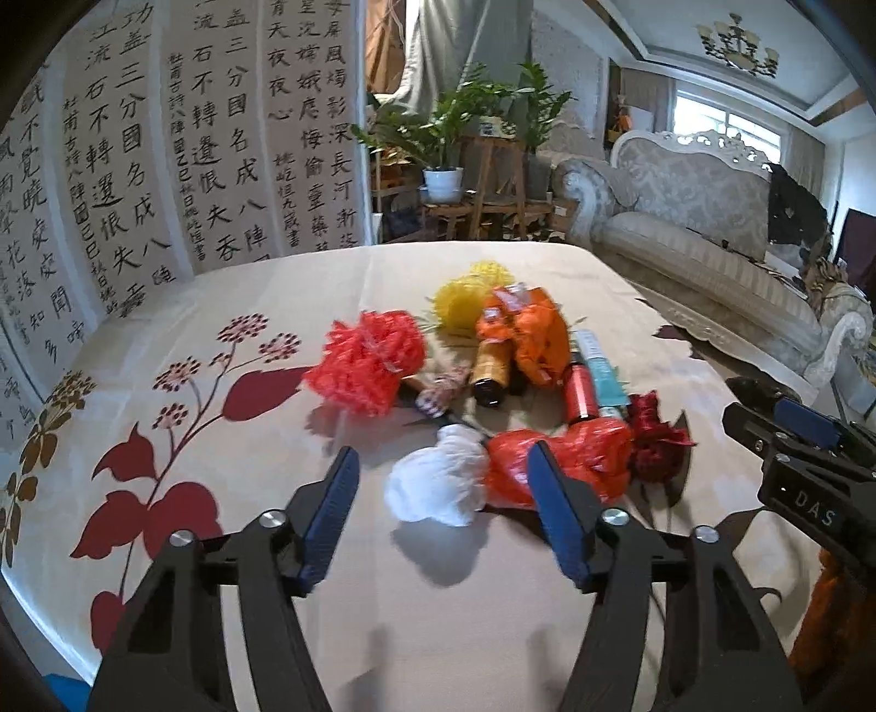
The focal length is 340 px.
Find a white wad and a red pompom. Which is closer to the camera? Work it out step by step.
White wad: pixel (438, 482), depth ≈ 14.3 cm
Red pompom: pixel (367, 367), depth ≈ 19.2 cm
Comparison: 14.3 < 19.2
Answer: white wad
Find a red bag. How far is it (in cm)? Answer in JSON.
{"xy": [570, 460], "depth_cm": 15.3}
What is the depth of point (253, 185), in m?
0.732
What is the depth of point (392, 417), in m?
0.215
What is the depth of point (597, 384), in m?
0.220
